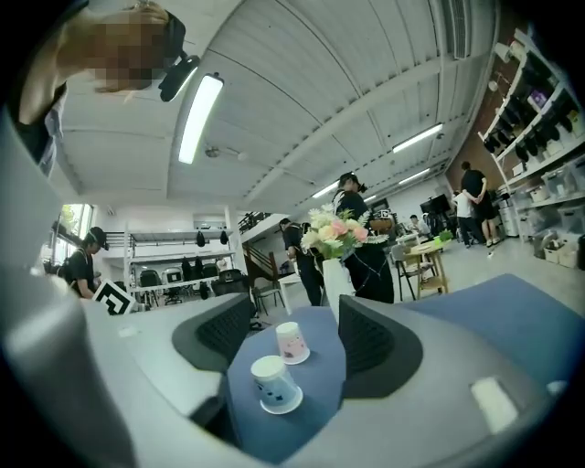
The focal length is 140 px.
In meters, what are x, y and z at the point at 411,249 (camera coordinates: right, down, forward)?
(1.476, 0.271, 1.407)

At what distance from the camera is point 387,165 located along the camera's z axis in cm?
349.3

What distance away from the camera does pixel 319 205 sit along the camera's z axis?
17.048 feet

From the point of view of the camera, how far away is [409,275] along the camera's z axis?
1.40 m

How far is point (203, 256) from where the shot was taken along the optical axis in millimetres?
2152

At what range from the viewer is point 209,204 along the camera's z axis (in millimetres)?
2958

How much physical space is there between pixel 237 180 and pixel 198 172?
0.82m

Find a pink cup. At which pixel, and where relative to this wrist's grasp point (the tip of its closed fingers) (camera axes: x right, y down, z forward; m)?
(292, 343), offset (0.006, 0.208, 0.154)

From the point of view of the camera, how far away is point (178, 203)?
251.1cm

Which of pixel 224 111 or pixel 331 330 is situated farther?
pixel 224 111

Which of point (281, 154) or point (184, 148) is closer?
point (184, 148)

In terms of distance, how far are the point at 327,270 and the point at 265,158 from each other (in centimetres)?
257.1

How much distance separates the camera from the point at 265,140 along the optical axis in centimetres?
200.9

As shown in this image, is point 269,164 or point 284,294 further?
point 269,164

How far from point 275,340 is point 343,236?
1.255 ft

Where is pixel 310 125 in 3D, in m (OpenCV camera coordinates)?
(0.273, -1.651, 1.921)

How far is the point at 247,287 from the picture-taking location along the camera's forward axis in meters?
1.76

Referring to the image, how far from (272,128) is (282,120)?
198 millimetres

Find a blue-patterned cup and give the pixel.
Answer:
[275,385]
